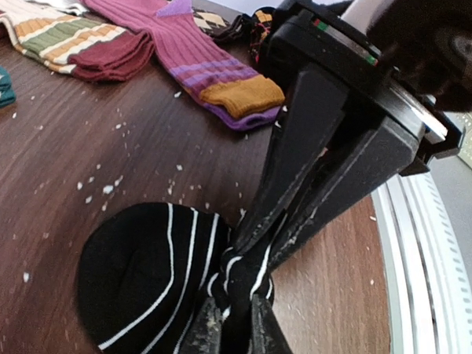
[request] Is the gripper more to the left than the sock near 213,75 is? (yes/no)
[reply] no
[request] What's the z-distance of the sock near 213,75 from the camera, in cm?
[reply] 21.1 centimetres
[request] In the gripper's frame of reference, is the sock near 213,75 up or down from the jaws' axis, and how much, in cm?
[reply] 7.2 centimetres up
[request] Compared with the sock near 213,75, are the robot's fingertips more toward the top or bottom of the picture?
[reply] bottom
